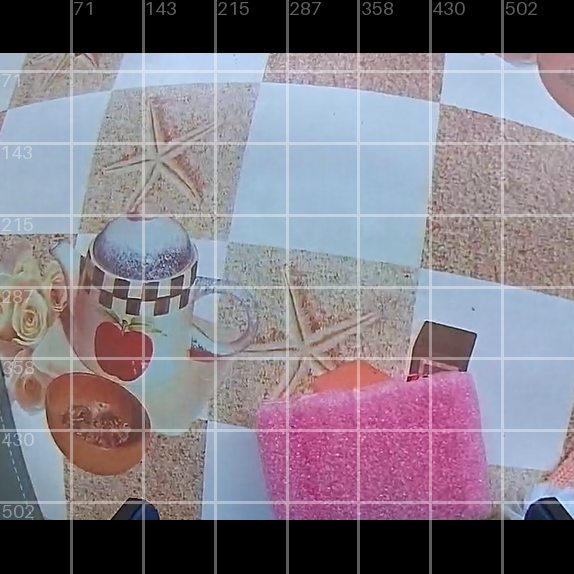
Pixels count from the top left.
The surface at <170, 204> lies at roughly 155 millimeters from the camera.
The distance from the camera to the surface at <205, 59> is 157 millimeters.
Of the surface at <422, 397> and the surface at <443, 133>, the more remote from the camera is the surface at <443, 133>.
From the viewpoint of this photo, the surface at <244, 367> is 146 millimeters away.
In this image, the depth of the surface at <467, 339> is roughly 135 millimeters.
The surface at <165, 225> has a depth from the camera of 154 millimeters.
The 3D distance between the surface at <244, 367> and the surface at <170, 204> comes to 65 millimeters.
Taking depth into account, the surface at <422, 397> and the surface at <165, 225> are 106 millimeters apart.
